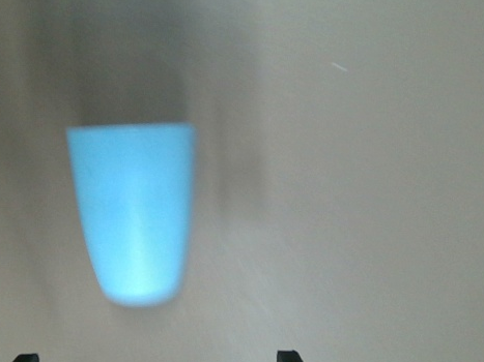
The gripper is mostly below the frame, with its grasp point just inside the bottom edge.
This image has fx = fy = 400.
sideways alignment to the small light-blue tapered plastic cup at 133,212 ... 2 cm to the left
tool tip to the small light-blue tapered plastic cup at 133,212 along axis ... 6 cm
